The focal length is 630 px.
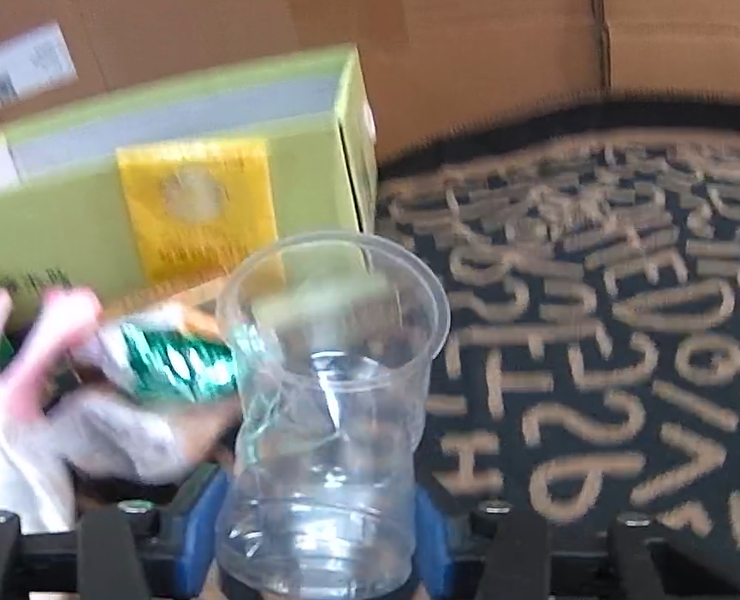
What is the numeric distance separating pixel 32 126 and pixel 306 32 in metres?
0.217

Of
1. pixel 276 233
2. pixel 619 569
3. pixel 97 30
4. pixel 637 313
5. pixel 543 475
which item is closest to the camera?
pixel 619 569

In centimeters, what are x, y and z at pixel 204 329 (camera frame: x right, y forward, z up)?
(-6.0, 22.6, -1.1)

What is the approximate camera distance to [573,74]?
1.304 feet

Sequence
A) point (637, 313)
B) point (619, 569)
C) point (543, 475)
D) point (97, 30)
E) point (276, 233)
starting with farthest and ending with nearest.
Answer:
point (97, 30), point (276, 233), point (637, 313), point (543, 475), point (619, 569)

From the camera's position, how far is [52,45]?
387mm

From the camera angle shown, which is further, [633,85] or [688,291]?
[633,85]

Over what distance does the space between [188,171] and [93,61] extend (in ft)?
0.671

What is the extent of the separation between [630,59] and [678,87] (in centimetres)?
4.1

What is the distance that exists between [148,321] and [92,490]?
0.071 meters

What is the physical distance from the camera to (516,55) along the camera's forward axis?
391 millimetres

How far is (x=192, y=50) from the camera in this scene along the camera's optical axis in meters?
0.394

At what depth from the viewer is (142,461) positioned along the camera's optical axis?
197 millimetres

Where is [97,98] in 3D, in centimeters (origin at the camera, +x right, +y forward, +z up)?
(-19.2, 41.2, 14.7)

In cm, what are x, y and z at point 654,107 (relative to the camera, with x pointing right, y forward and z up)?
(19.6, 39.1, 13.2)

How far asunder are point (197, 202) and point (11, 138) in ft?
0.844

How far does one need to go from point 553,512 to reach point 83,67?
40.7cm

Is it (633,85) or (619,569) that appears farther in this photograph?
(633,85)

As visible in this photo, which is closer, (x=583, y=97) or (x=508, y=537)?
(x=508, y=537)

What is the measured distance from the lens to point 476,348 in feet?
0.858

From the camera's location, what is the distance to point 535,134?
0.410 m

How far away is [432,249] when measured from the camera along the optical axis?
334 mm

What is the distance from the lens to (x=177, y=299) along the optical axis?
0.888ft
